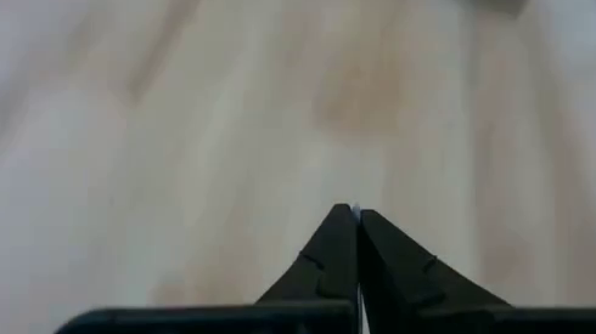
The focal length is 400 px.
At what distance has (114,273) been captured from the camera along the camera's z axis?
162 mm

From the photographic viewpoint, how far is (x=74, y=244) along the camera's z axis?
6.51 inches

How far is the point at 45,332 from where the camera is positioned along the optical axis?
0.149 m

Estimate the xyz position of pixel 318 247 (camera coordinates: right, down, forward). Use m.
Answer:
(0.004, 0.016, 0.080)

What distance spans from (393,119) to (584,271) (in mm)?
123

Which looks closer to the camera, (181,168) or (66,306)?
(66,306)

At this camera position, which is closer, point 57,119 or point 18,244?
point 18,244

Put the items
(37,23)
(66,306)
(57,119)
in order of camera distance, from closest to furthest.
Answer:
(66,306) < (57,119) < (37,23)

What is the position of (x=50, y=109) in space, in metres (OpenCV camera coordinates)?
(-0.120, -0.028, 0.197)

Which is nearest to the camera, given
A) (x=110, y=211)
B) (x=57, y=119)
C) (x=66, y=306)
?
(x=66, y=306)

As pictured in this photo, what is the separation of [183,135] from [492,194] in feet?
0.533

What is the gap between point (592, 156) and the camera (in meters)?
0.226

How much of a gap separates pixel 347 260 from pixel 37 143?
17.3 cm

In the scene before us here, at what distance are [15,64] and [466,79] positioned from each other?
256 mm

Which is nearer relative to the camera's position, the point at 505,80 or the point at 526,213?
the point at 526,213

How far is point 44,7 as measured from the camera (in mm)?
232

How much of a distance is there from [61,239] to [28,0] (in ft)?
0.506

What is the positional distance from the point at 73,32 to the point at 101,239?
12.8 cm

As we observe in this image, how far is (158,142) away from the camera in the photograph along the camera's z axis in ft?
0.639

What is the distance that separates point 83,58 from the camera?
0.708ft

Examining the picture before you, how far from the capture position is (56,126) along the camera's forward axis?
19.3 centimetres

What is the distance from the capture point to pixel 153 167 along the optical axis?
18.8 centimetres

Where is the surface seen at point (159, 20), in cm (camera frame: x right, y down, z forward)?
(-8.2, -8.8, 23.9)
